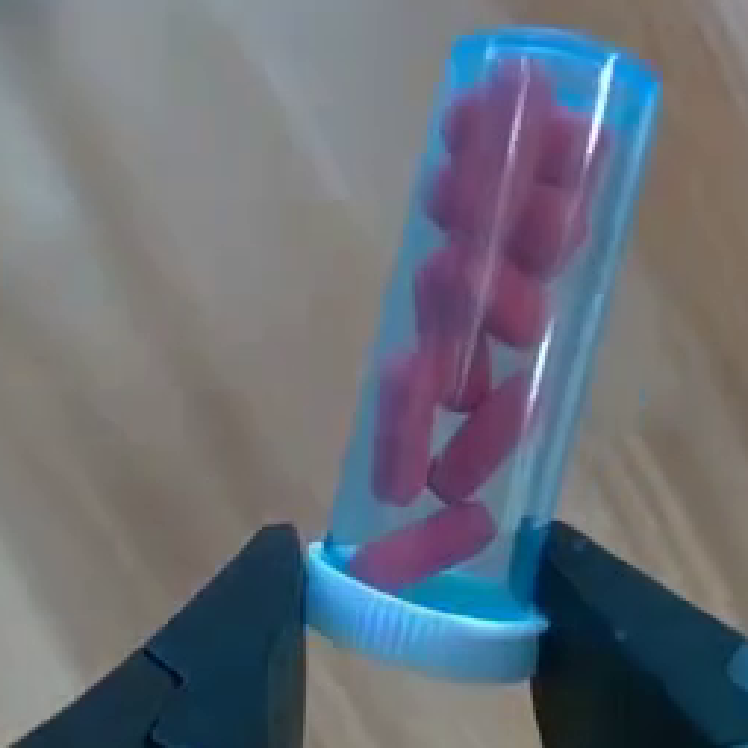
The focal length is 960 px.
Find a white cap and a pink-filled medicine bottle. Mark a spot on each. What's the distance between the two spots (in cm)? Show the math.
White cap: at (449, 646), depth ≈ 8.8 cm
Pink-filled medicine bottle: at (422, 561), depth ≈ 9.4 cm
Gap in the image plane ≈ 0.7 cm
Depth gap = 9.4 - 8.8 = 0.6 cm
Straight-line distance = sqrt(gap in the image plane^2 + depth gap^2) = sqrt(0.7^2 + 0.6^2) = 0.9 cm
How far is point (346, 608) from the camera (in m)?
0.091
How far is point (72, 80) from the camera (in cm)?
17.8
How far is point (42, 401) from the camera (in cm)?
18.0
